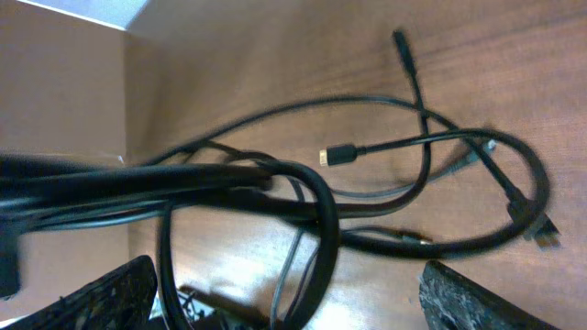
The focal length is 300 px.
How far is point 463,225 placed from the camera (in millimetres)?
276

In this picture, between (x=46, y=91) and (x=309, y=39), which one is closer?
(x=309, y=39)

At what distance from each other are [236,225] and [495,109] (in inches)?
16.40

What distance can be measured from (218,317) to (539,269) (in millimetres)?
463

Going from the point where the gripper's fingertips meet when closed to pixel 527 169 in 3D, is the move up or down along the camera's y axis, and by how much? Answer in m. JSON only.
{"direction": "up", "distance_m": 0.031}

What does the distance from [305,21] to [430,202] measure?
289mm

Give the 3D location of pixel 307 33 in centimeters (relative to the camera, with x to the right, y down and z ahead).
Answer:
(2.3, -18.2, 41.1)

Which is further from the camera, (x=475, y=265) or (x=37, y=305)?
(x=37, y=305)

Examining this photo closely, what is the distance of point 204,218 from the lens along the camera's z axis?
60.6 cm

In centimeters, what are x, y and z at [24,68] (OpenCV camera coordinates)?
(-71.6, -25.9, 79.2)

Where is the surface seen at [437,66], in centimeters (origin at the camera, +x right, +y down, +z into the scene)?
(14.4, -9.7, 29.3)

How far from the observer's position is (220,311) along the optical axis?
1.727 ft

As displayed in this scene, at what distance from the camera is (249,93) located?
1.649 feet

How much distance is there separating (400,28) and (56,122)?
0.93 metres

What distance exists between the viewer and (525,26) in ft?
0.80

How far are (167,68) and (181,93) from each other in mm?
107

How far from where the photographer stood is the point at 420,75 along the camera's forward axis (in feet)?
0.99

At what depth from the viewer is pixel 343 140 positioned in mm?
369

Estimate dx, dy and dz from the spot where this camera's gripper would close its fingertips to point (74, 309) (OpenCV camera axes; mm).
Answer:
(-44, -5, -35)

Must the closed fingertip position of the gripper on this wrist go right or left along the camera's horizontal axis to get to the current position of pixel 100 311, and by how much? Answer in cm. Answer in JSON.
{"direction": "left", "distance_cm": 4.3}

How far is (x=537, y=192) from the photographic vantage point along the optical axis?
238 mm

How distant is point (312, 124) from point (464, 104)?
18.6 cm

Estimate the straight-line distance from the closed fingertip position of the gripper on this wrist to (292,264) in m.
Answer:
0.35

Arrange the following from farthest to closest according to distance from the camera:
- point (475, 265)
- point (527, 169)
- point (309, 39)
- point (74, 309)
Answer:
point (309, 39) > point (475, 265) > point (527, 169) > point (74, 309)

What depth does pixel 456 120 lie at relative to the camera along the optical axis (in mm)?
280

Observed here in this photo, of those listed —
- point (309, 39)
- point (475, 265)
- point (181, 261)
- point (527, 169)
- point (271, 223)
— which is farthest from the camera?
point (181, 261)

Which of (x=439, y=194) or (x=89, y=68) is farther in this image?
(x=89, y=68)
